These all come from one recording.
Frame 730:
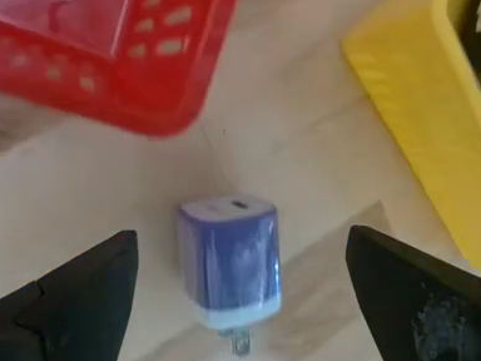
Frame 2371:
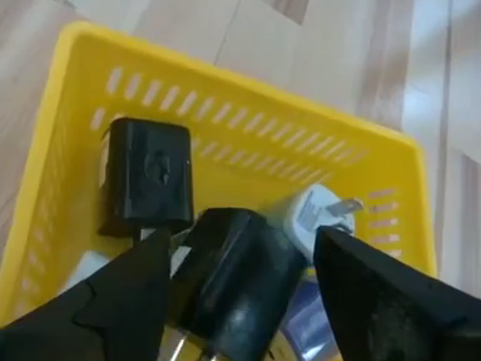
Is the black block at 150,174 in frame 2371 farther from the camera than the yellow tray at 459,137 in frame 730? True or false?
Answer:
true
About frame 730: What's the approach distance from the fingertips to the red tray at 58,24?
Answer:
0.03 m
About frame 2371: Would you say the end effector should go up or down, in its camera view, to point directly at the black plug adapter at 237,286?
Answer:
down
